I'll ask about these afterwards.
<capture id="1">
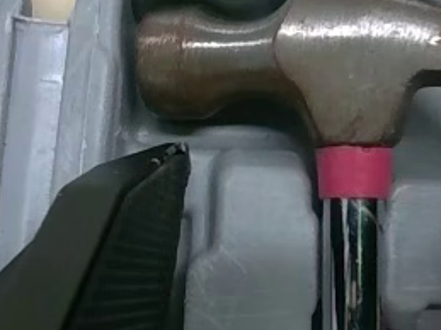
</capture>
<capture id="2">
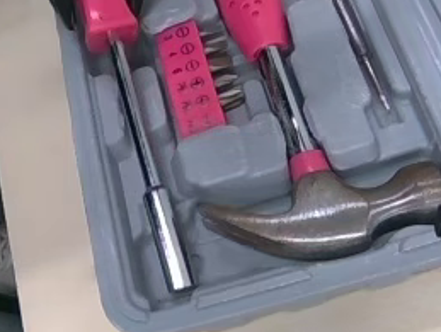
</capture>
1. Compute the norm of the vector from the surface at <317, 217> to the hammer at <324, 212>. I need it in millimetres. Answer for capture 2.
3 millimetres
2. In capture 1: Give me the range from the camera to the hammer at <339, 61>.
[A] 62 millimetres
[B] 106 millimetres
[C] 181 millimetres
[B]
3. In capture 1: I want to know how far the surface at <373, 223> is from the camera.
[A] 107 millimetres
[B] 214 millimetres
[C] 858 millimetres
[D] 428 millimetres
[A]
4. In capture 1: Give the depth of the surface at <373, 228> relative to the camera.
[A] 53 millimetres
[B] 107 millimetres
[B]
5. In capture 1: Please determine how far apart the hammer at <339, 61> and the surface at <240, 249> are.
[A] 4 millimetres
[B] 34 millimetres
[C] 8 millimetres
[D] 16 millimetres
[B]
